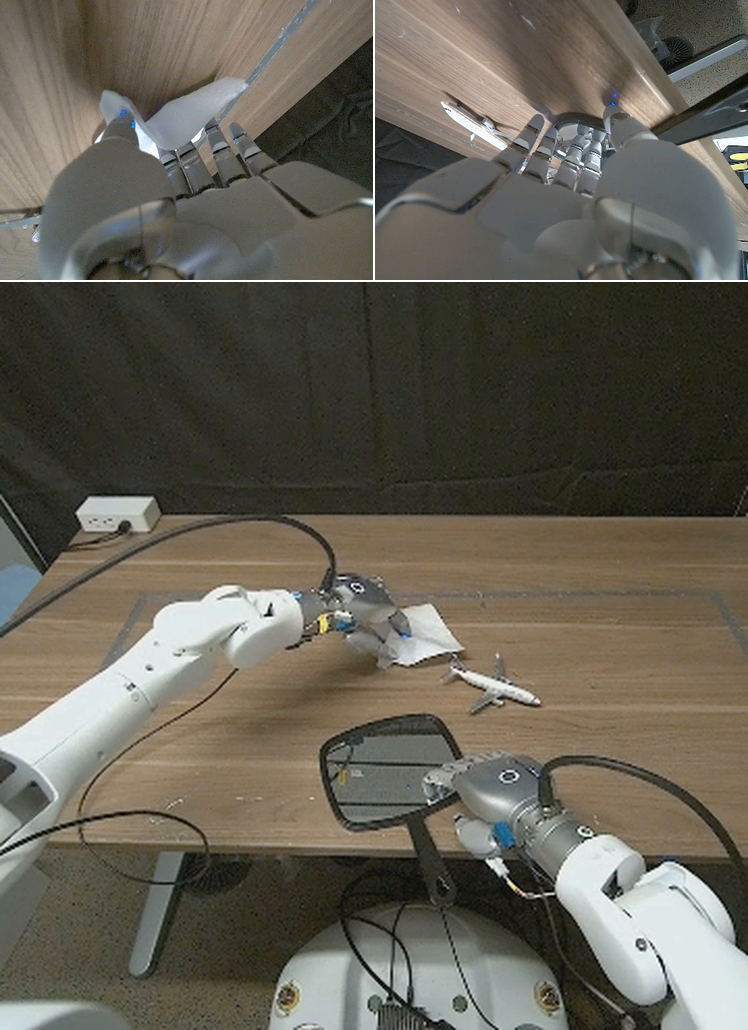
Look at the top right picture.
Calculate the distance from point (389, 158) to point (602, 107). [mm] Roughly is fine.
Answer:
720 mm
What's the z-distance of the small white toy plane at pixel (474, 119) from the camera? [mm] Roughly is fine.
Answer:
265 mm
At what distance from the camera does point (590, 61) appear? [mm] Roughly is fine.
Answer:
119 mm
